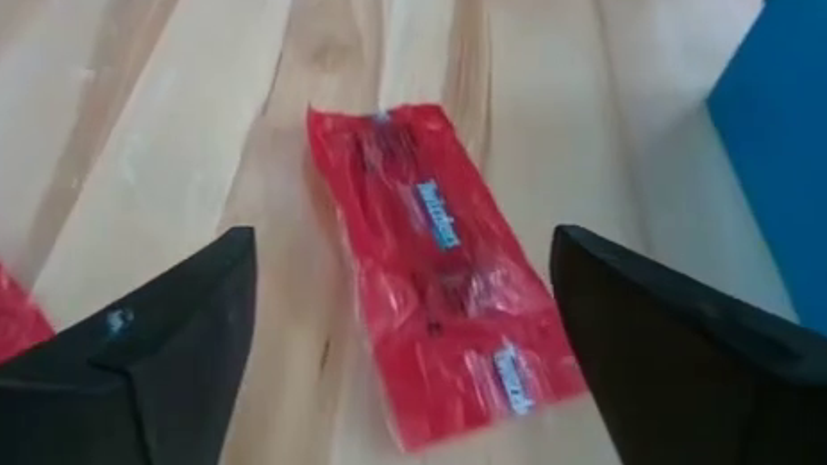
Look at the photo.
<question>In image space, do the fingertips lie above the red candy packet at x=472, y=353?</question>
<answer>yes</answer>
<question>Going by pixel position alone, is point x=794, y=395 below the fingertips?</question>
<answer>yes</answer>
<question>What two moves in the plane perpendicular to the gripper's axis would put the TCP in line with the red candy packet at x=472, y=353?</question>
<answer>1.9 centimetres right / 5.2 centimetres down</answer>
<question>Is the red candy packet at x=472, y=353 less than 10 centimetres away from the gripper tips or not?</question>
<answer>yes</answer>
